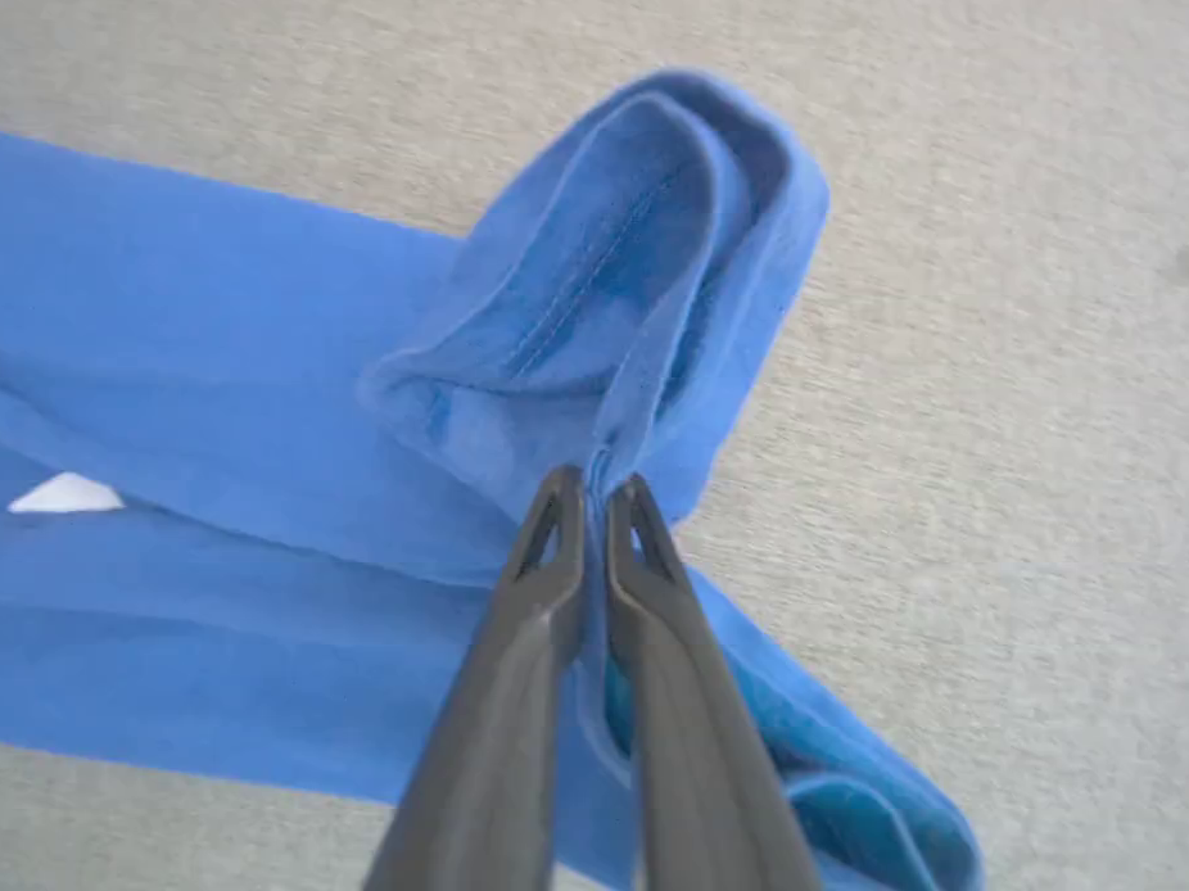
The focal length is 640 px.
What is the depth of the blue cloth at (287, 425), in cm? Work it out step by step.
Actual size ≈ 15.5 cm
Endpoints: (287, 198), (287, 785)
Size in pixels = 785 − 198 = 587 px
Distance = focal length × actual size / size in pixels = 640 × 15.5 / 587 = 16.9 cm
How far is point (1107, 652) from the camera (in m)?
0.18
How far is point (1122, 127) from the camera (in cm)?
20.7
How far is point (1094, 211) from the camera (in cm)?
19.9
